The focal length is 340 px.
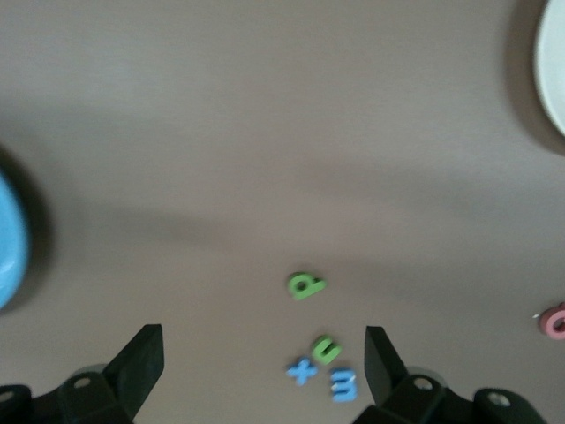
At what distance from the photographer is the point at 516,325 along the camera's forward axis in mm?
355

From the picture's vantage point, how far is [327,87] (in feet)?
0.979

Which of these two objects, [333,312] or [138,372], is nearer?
[138,372]

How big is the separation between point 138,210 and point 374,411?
291 millimetres

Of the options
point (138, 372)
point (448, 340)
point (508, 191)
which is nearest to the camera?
point (138, 372)

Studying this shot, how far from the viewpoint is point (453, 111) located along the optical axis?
30.4 cm

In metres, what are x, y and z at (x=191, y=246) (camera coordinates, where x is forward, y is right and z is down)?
(0.331, -0.091, 0.030)

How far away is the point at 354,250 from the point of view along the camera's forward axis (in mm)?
334

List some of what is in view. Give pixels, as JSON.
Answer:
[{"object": "cream plate", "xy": [552, 71]}]

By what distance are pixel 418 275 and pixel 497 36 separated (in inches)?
8.81

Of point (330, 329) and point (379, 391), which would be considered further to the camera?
point (330, 329)

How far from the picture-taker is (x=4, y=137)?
1.000 feet

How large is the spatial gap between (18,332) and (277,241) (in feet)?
0.935

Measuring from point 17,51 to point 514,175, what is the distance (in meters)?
0.455

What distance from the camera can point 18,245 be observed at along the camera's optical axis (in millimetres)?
303

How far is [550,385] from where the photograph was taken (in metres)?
0.374

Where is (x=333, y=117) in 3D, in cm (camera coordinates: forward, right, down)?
(30.4, 4.3, -8.7)

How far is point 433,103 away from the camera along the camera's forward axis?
302 mm
